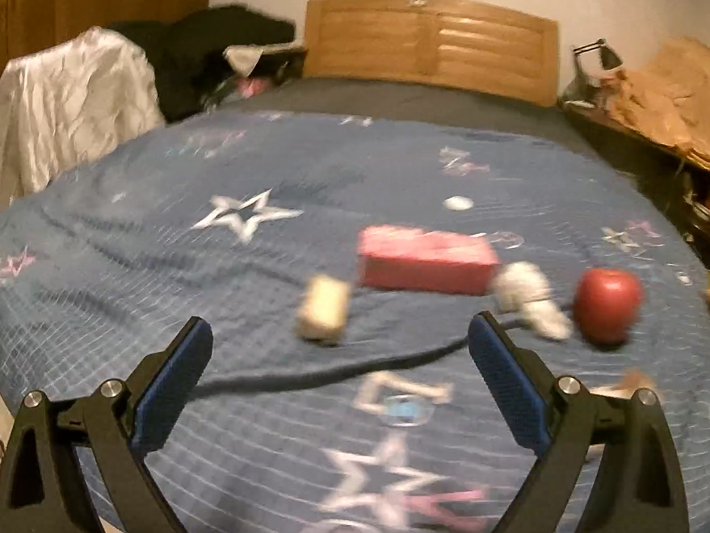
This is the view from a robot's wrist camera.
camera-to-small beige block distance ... 24.3cm
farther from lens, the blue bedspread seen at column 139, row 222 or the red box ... the blue bedspread
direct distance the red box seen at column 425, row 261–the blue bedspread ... 38.8cm
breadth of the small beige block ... 3.9cm
